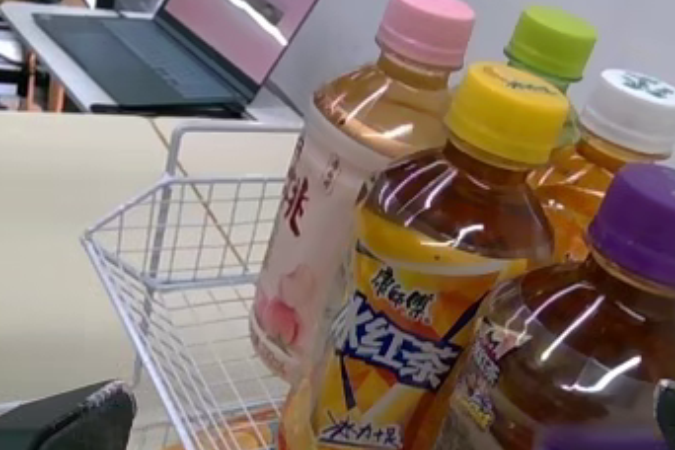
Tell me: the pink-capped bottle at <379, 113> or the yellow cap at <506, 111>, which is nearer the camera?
yellow cap
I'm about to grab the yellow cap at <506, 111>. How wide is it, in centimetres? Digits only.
2.8
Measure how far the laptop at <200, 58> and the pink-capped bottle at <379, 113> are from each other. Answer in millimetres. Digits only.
1035
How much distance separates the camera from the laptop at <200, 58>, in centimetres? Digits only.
120.4
